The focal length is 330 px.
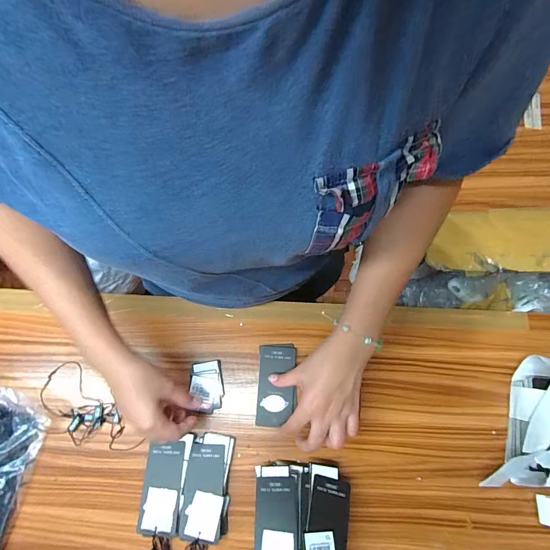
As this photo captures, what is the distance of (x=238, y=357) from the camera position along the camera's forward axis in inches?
18.55

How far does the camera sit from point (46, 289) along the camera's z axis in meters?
0.338

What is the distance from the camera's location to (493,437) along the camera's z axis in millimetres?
440

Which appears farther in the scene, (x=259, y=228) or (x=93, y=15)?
(x=259, y=228)

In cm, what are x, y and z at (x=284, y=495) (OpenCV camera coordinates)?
(1.1, 27.2, 38.1)

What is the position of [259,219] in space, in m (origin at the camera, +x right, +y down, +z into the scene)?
(-0.011, -0.034, 0.226)

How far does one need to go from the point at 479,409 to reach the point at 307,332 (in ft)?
0.846

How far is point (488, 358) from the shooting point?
461 millimetres

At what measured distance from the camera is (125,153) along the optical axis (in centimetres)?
18.8

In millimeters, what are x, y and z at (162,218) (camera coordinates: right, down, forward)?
(-72, -34, 215)

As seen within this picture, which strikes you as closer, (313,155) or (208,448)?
(313,155)

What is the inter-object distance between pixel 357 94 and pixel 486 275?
439 mm

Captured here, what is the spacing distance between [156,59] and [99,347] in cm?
28.5

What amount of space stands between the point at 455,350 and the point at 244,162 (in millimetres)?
415

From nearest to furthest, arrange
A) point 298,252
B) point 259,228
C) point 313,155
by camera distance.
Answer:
point 313,155 → point 259,228 → point 298,252

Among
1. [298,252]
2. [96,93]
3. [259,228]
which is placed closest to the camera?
[96,93]

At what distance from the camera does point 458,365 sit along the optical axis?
0.464 metres

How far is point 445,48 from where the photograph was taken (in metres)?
0.172

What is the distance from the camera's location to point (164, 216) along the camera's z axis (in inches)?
8.46

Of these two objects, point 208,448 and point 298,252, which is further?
point 208,448

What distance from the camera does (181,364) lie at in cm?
47.1

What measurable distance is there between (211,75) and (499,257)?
49.7 cm

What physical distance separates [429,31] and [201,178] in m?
0.129
